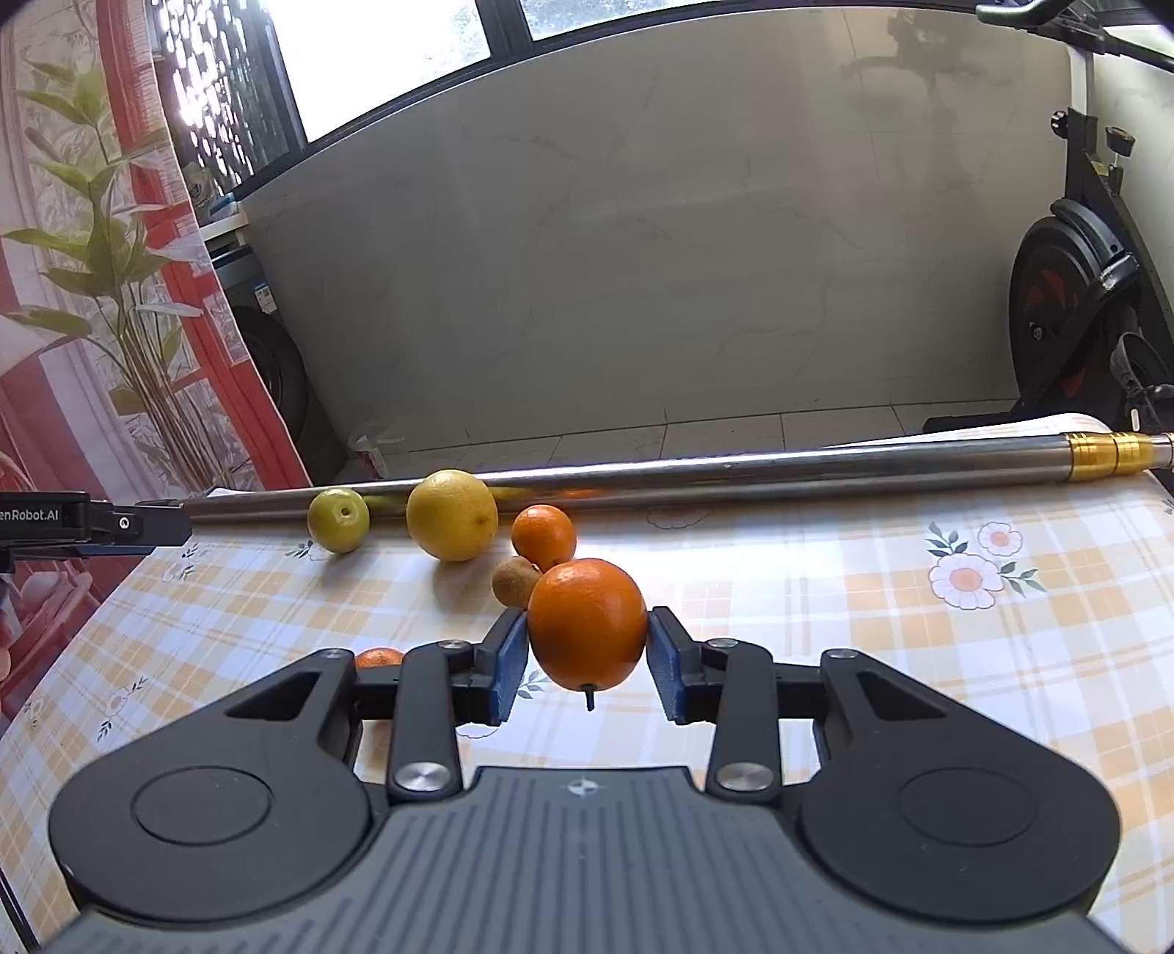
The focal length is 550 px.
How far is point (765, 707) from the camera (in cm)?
7.4
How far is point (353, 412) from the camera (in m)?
1.653
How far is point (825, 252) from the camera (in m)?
1.058
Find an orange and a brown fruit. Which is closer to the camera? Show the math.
Orange: pixel (585, 614), depth ≈ 13.1 cm
Brown fruit: pixel (515, 574), depth ≈ 27.6 cm
Depths: 13.1 < 27.6
Closer to the camera: orange
